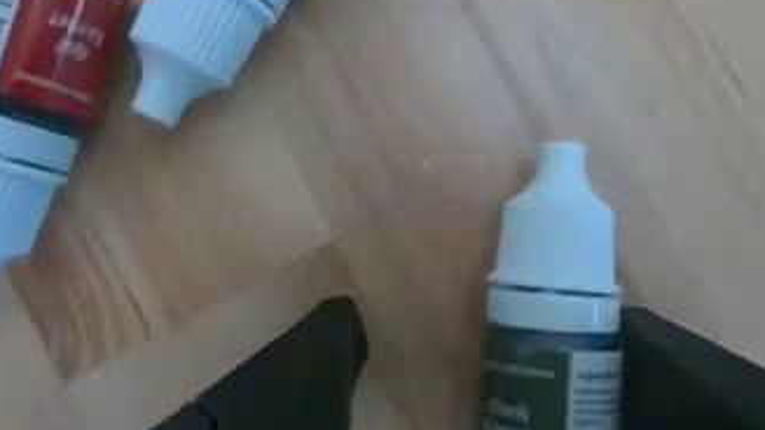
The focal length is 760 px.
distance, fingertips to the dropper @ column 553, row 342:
2.2 cm
